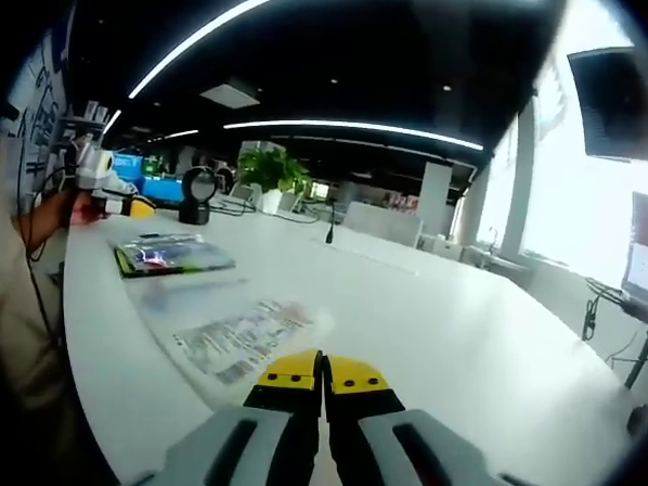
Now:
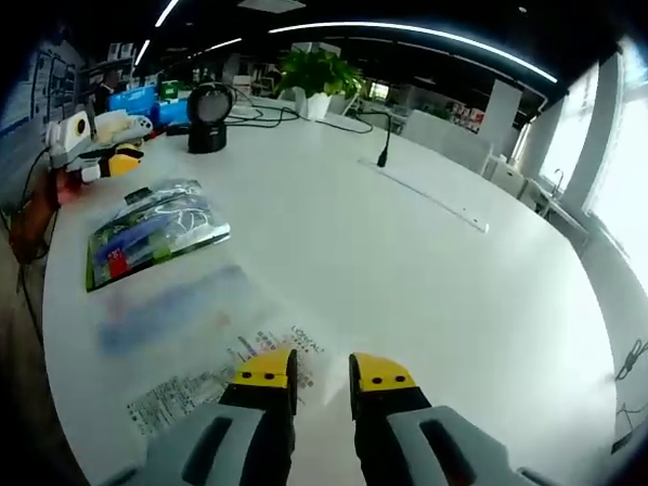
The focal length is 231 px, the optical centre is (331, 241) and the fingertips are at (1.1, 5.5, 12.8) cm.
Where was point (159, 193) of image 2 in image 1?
[175, 237]
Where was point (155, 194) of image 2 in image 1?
[171, 237]
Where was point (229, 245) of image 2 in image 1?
[235, 272]
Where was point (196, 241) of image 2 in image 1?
[212, 265]
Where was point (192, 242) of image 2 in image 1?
[209, 264]
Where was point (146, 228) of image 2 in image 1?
[173, 250]
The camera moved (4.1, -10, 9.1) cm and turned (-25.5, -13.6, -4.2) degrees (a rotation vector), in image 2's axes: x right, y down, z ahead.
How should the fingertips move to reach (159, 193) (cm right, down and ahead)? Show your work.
Same point in image 1: (175, 237)
Lens distortion: too large to triangulate
Estimated depth ≈ 21.1 cm
Right of the camera ≈ -20.3 cm
Down from the camera ≈ -5.7 cm
Offset = (right, down, depth) - fingertips = (-20.3, -5.7, 21.1) - (1.1, 5.5, 12.8) = (-21.4, -11.2, 8.3) cm
Between the fingers? no
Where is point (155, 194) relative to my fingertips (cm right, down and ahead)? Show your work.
Same point in image 1: (171, 237)
Lens distortion: too large to triangulate
Estimated depth ≈ 20.8 cm
Right of the camera ≈ -20.8 cm
Down from the camera ≈ -5.6 cm
Offset = (right, down, depth) - fingertips = (-20.8, -5.6, 20.8) - (1.1, 5.5, 12.8) = (-21.9, -11.1, 8.0) cm
Between the fingers? no
